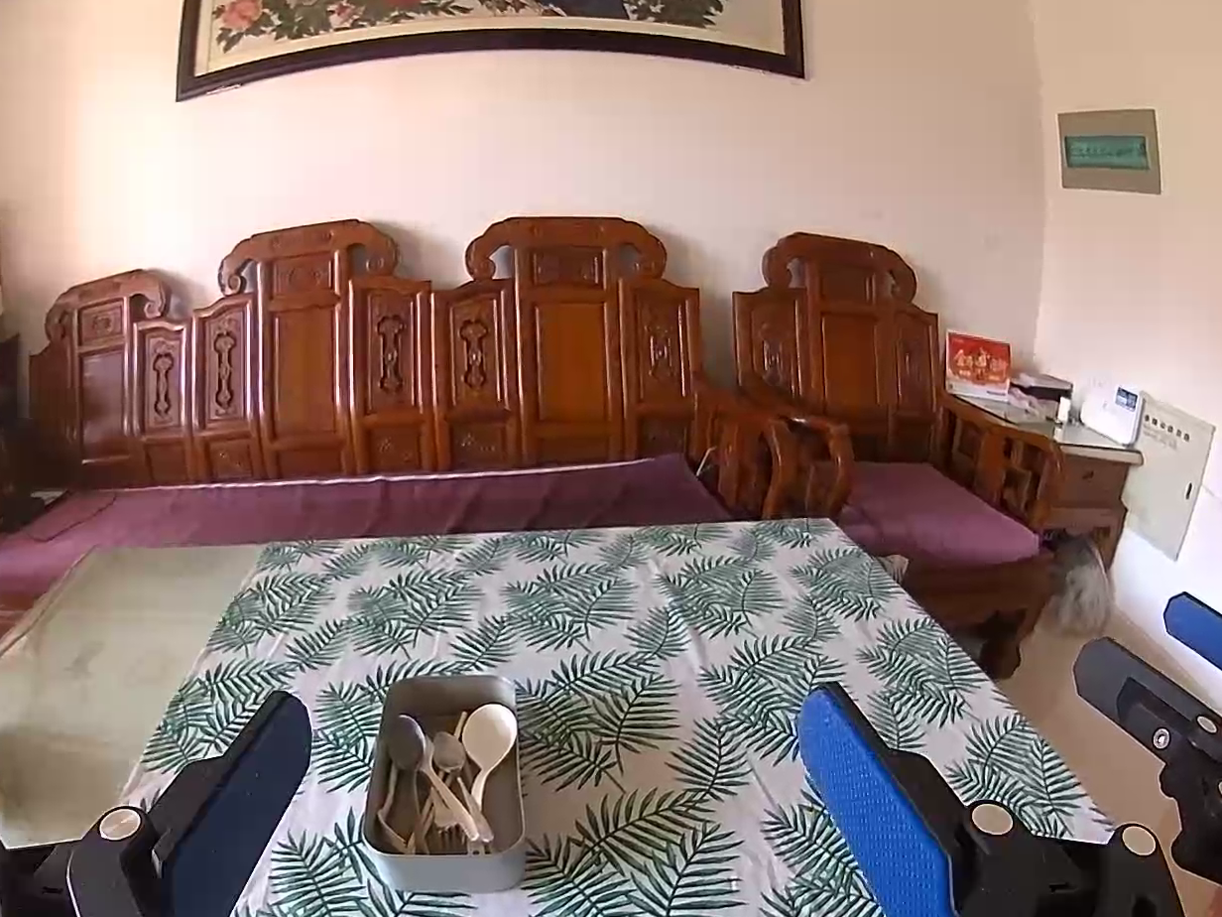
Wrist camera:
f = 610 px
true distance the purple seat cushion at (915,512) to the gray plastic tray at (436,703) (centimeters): 118
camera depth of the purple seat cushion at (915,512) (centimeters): 124
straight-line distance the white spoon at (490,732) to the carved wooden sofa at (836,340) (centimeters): 151
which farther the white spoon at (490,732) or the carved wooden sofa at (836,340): carved wooden sofa
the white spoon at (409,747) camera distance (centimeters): 50
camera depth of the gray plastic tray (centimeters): 57
